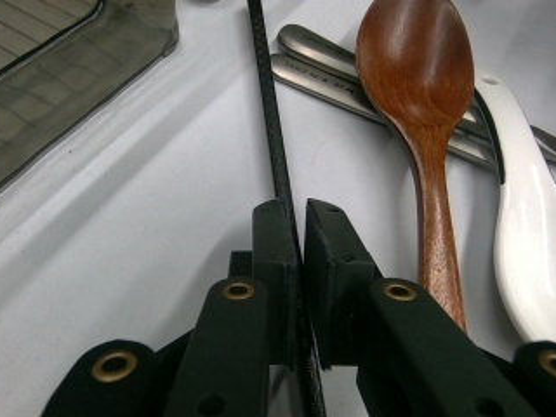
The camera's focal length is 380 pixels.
Estimate the distance between the camera and the surface at (428, 271). I need it in mm.
102 mm.
From this vantage point, how far off is the white ceramic spoon @ (542, 228) (mm)?
113 mm.
Tell me the distance from the viewpoint to the black chopstick @ (268, 105). I need it in mm.
138 mm.
Work out whether the brown wooden spoon @ (419, 79) or the surface at (14, 86) is the more distant one.
The brown wooden spoon @ (419, 79).
